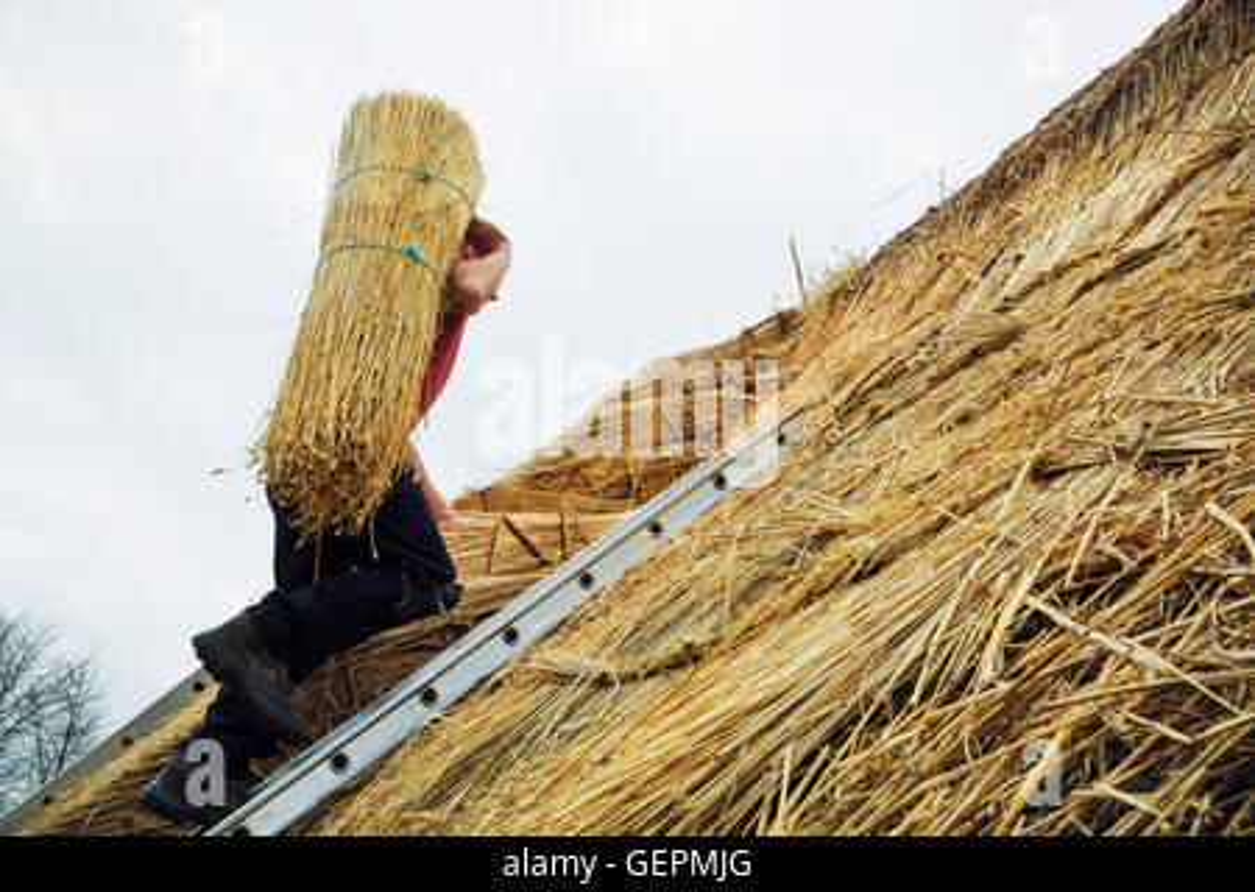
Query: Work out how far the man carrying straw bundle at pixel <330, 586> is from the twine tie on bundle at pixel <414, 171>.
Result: approx 3.2 ft
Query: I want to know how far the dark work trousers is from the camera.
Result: Looks like 9.0 ft.
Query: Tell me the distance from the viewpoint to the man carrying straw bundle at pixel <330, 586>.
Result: 9.1 ft from the camera.
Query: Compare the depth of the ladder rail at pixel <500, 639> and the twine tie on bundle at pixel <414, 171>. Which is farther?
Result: The more distant is the twine tie on bundle.
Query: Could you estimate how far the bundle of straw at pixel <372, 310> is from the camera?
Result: That's 8.8 ft.
